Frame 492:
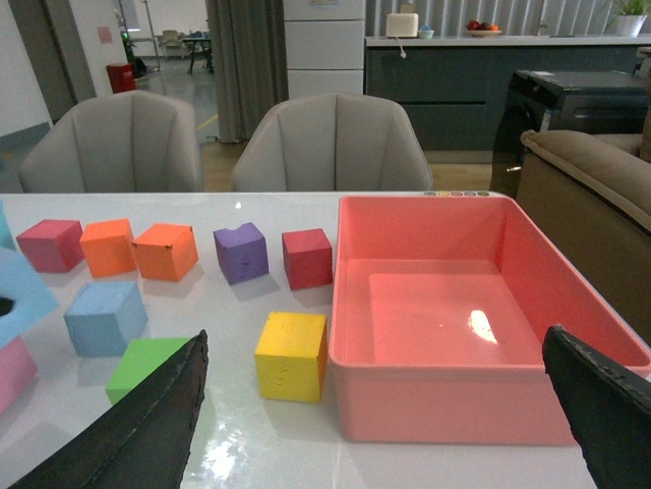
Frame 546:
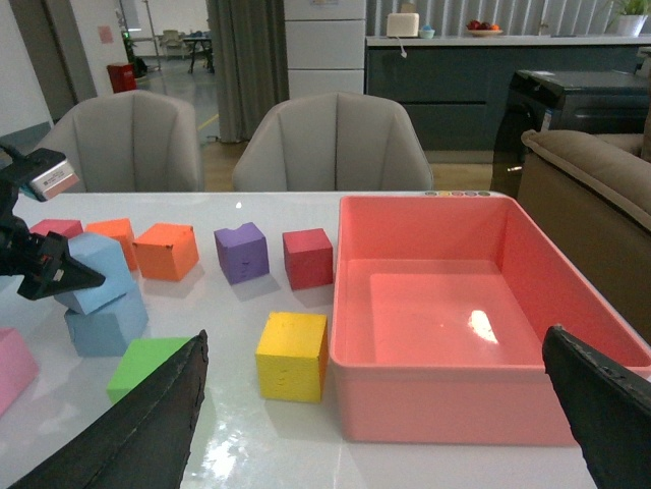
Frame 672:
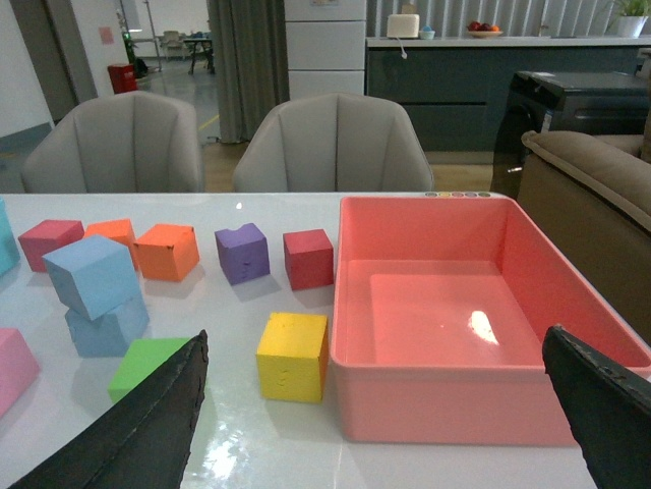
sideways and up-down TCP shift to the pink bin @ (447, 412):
right: 9.2 cm; down: 21.3 cm
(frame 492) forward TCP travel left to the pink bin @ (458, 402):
14.4 cm
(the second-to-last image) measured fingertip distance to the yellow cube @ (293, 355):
28.2 cm
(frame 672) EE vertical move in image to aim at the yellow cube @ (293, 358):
down
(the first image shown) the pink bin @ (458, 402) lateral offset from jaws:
right: 9.8 cm
